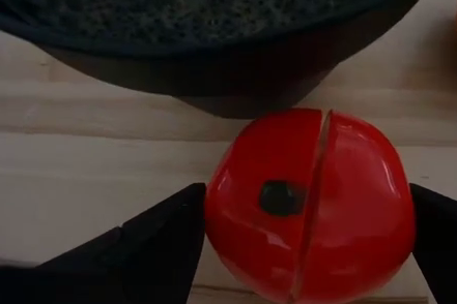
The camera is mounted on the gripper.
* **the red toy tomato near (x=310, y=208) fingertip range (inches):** 0.9
